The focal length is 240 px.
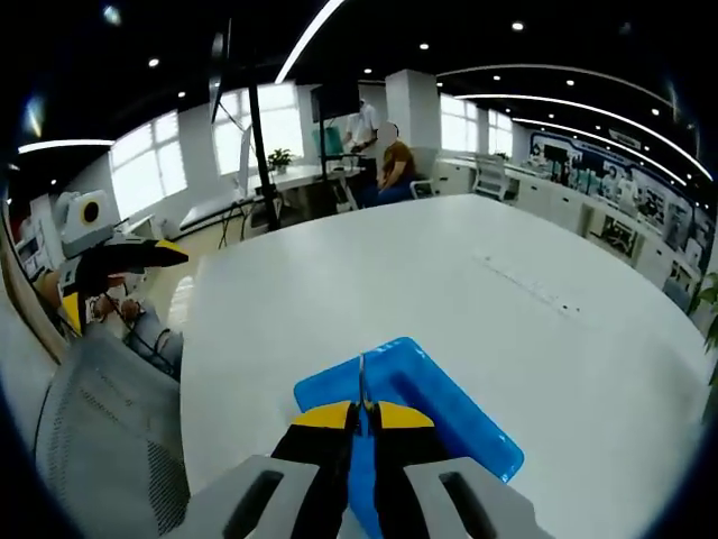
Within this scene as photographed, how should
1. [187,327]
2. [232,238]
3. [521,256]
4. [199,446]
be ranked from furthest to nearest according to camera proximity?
[232,238] → [521,256] → [187,327] → [199,446]

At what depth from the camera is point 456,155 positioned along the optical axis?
4.162 metres

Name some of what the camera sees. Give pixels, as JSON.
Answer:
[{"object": "windows", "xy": [163, 158]}]

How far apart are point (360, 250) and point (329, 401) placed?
0.358m

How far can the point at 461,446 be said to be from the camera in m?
0.165

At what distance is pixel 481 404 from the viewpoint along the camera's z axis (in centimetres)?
20.3

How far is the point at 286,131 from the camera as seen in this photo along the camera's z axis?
3288 mm

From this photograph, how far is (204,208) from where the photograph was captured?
679 mm

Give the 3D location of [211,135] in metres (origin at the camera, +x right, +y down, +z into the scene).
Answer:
(-2.446, -2.475, 2.693)

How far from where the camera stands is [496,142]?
4.465 m

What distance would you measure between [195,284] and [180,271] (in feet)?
8.502

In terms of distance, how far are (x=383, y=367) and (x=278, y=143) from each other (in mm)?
4259

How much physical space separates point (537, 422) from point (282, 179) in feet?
7.721

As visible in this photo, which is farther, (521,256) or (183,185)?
(183,185)

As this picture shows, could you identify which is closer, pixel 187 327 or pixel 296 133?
pixel 187 327

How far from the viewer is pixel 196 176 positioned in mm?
2912

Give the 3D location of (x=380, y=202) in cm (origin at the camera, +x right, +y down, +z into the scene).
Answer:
(16.0, -70.6, 189.2)

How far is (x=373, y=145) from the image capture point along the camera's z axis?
2.182m
